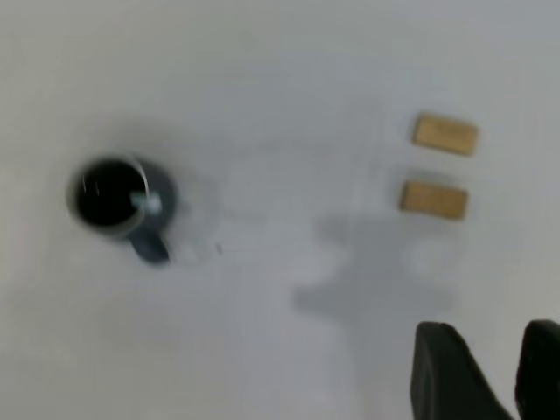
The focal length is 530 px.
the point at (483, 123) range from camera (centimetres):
57
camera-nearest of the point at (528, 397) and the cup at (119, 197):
point at (528, 397)
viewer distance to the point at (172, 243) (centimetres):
57
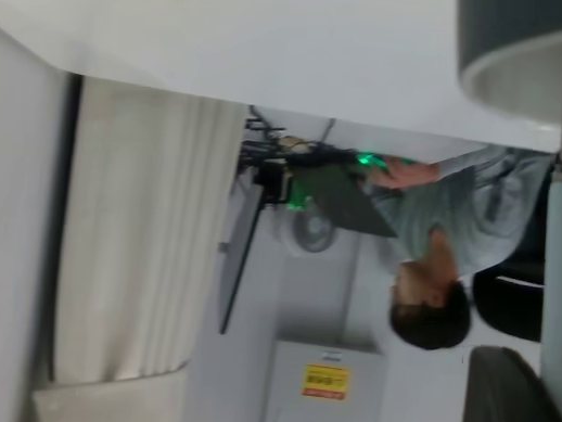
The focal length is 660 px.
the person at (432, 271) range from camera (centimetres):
212
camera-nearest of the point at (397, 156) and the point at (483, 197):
point at (397, 156)
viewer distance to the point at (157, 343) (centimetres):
79
